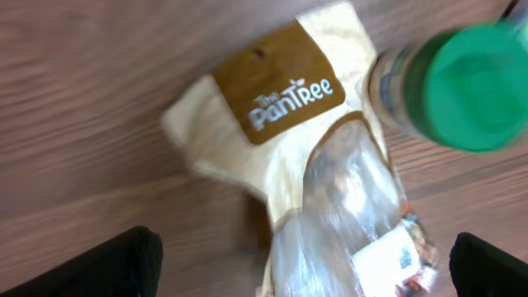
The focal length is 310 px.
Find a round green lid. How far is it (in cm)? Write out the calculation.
Position in the image: (470, 79)
Endpoints: (459, 30), (483, 151)
Apparent size = √((483 − 459)² + (151 − 30)²) = 123 px
Real size ≈ 6.2 cm
Depth = focal length × real size ÷ apparent size = 310 × 6.2 ÷ 123 = 15.6 cm
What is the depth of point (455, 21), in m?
0.23
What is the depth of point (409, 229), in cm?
23.0
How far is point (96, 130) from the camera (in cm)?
21.4
